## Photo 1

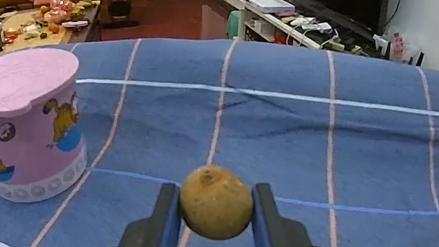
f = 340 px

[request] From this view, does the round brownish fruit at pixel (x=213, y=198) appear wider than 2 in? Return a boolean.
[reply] False
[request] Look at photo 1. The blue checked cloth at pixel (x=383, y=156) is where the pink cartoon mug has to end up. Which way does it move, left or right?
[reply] Right
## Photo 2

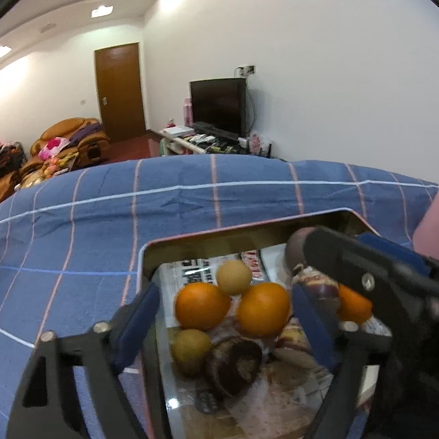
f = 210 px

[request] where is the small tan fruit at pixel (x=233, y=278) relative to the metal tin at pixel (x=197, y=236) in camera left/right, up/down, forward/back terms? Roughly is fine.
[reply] Right by 1 in / down by 1 in / back by 1 in
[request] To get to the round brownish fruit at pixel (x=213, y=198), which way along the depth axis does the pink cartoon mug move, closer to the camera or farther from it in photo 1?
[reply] Closer
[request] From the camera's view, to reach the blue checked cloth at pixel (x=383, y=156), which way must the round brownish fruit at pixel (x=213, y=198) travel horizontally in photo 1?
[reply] Right
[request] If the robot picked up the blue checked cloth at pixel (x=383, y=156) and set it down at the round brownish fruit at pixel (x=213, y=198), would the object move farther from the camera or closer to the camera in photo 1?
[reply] Closer
